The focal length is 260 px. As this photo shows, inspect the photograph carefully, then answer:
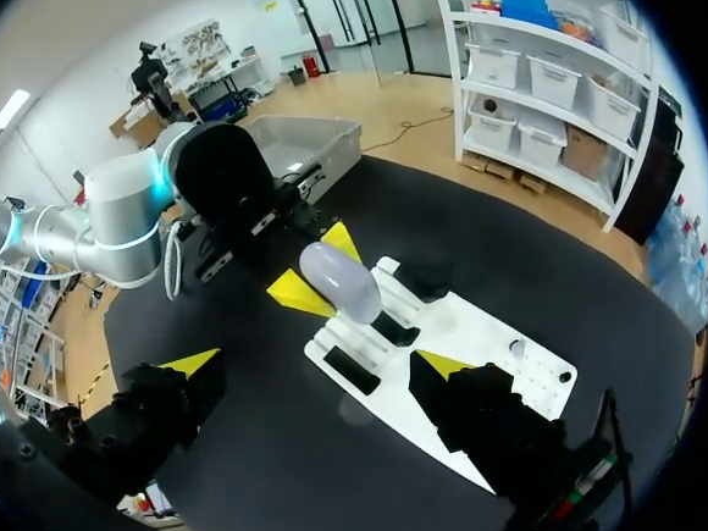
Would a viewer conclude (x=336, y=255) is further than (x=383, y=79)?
No

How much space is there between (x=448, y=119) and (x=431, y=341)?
7.468ft

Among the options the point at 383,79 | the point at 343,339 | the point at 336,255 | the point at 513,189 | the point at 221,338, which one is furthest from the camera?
the point at 383,79

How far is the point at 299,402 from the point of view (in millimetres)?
256

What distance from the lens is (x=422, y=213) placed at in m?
0.371

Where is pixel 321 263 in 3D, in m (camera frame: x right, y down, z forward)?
(-0.017, -0.001, 0.138)

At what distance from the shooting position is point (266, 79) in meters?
3.570

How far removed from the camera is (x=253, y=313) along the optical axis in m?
0.331

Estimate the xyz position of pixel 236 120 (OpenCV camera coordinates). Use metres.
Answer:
(-1.690, -2.173, 3.097)

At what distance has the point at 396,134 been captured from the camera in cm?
190.4

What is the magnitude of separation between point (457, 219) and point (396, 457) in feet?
1.032

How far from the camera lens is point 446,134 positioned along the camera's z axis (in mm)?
1778

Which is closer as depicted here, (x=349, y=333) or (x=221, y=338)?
(x=349, y=333)

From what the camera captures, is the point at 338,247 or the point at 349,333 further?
the point at 349,333

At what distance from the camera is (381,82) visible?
8.926ft

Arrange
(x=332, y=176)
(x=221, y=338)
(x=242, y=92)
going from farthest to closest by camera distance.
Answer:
(x=242, y=92) > (x=332, y=176) > (x=221, y=338)

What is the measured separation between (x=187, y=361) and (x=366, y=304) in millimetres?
94

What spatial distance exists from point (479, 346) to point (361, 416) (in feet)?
0.471

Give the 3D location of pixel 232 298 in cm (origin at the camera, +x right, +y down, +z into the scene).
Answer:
(-17.8, 4.9, 35.0)

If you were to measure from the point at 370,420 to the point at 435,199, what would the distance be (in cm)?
32.0

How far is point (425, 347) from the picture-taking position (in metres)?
0.259

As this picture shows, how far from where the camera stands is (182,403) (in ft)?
0.190

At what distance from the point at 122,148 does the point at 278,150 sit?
3.512 metres
